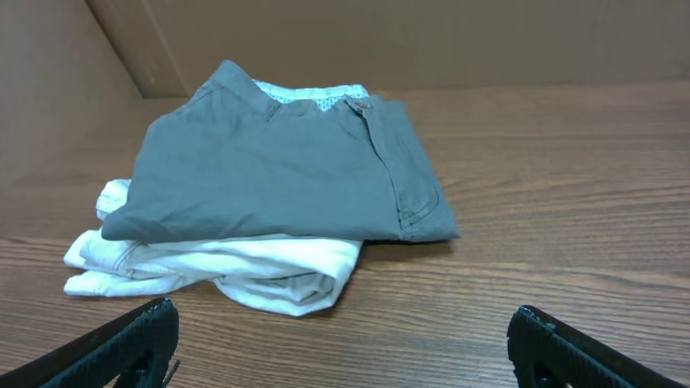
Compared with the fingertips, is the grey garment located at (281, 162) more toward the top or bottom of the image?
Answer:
The grey garment located at (281, 162) is closer to the top edge than the fingertips.
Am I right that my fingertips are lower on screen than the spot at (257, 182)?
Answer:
Yes.
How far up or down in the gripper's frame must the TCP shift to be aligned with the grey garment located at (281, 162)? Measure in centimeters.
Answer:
Go 4.5 cm down.
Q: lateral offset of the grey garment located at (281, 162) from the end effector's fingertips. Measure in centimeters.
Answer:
Something like 6.1 cm to the left.
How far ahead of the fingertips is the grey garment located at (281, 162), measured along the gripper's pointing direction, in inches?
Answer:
Close to 9.4 in.
